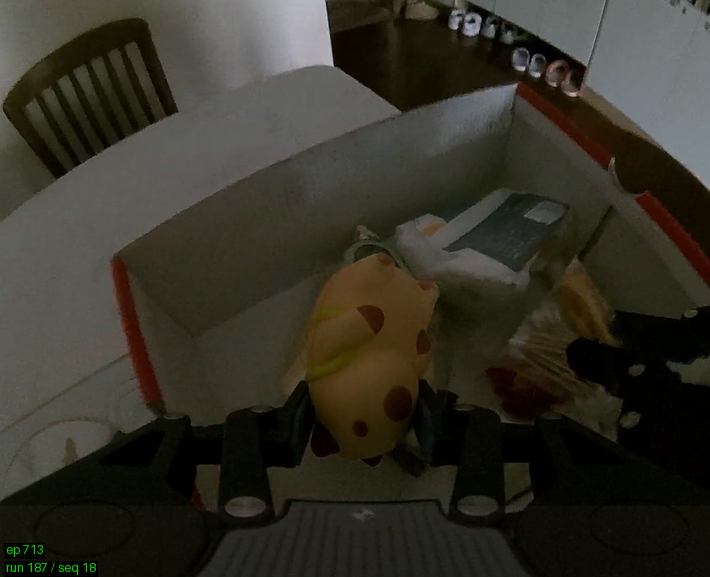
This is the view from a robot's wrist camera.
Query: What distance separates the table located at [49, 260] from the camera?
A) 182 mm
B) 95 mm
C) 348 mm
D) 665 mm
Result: C
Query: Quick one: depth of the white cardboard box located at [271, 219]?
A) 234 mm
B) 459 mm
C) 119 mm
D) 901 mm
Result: A
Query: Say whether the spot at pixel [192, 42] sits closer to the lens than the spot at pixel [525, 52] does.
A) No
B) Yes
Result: B
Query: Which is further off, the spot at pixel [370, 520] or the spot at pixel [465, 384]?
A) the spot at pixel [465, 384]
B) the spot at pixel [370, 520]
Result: A
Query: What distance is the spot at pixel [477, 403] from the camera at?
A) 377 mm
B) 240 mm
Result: B
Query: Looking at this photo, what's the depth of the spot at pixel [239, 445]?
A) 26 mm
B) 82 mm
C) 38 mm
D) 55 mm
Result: B
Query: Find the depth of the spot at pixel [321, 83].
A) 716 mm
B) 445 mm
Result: B
